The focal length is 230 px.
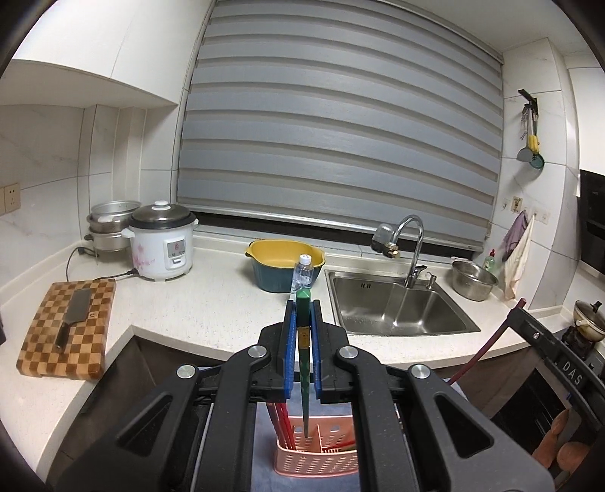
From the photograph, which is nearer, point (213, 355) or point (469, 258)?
point (213, 355)

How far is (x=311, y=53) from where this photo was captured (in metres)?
0.778

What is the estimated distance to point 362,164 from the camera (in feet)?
3.131

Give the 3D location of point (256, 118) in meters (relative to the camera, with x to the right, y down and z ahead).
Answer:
(-0.201, -0.548, 0.881)

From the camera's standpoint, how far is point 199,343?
0.486 m

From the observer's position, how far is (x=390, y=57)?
2.538ft

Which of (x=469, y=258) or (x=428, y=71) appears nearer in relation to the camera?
(x=428, y=71)

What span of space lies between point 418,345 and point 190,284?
2.474 ft

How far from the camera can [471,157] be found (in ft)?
3.032

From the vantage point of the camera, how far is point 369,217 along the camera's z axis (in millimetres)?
1033

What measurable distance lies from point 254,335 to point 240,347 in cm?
5.8

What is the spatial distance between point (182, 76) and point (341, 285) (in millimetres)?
1192

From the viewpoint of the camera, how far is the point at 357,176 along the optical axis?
38.25 inches

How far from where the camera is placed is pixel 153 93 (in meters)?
0.597

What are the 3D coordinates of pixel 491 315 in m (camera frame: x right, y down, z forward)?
(0.835, 0.306, 0.746)

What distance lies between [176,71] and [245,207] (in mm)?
726

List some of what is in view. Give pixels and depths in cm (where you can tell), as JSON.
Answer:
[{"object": "steel sink", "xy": [401, 306], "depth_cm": 99.3}, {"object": "pink perforated utensil basket", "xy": [317, 459]}, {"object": "green chopstick", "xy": [302, 352]}, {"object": "cleaver", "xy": [77, 306]}, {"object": "rice cooker", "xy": [162, 242], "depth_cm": 63.7}, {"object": "steel bowl", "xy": [474, 280], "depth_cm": 82.5}]
